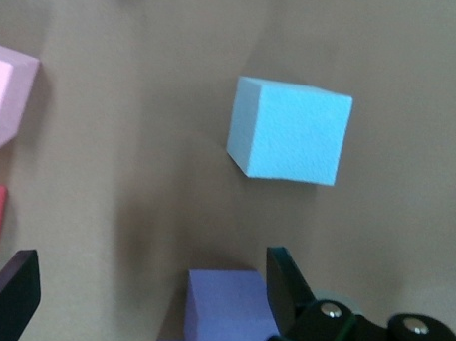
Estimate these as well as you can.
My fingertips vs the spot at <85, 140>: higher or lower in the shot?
Lower.
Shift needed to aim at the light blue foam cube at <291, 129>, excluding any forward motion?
8.1 cm right; 4.2 cm up.
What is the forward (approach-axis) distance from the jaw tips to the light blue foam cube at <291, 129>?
About 7.8 cm.
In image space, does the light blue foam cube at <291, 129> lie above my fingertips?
Yes.
